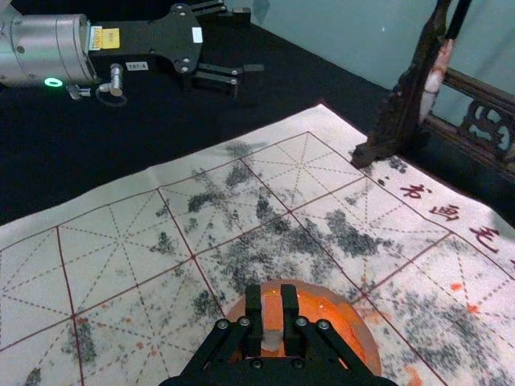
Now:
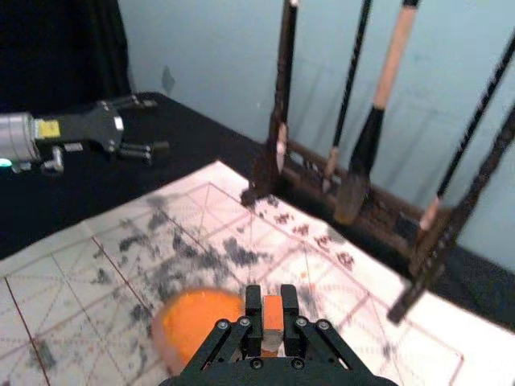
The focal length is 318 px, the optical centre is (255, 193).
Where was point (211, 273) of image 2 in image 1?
[308, 260]
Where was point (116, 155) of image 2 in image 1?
[191, 80]
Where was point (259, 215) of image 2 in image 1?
[378, 184]
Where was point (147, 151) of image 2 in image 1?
[234, 76]
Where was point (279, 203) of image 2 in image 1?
[408, 169]
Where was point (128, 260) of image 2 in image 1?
[197, 225]
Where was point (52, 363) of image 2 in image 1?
[91, 355]
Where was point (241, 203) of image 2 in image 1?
[352, 164]
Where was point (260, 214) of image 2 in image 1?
[379, 181]
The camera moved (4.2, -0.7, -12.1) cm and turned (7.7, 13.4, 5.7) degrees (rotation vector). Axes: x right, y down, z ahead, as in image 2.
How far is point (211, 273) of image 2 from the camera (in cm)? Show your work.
Same point in image 1: (308, 260)
Lens distortion: small
With the camera's turn undone = (308, 260) rotated by (-7.7, -13.4, -5.7) degrees = (242, 303)
Shift in x = 242 − 211 = 31 px
Pixels from centre = 242 − 255 = -13 px
Depth = (focal length × move right − pixels from centre × move ahead) ÷ shift = (318 × 4.2 − (-13) × (-12.1)) ÷ 31 = (1335.6 − 157.3) ÷ 31 = 1178.3 ÷ 31 = 38.0 cm
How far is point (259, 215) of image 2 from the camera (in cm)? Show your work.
Same point in image 1: (378, 184)
Lens distortion: small
With the camera's turn undone = (378, 184) rotated by (-7.7, -13.4, -5.7) degrees = (299, 218)
Shift in x = 299 − 259 = 40 px
Pixels from centre = 299 − 255 = 44 px
Depth = (focal length × move right − pixels from centre × move ahead) ÷ shift = (318 × 4.2 − 44 × (-12.1)) ÷ 40 = (1335.6 − (-532.4)) ÷ 40 = 1868 ÷ 40 = 46.7 cm
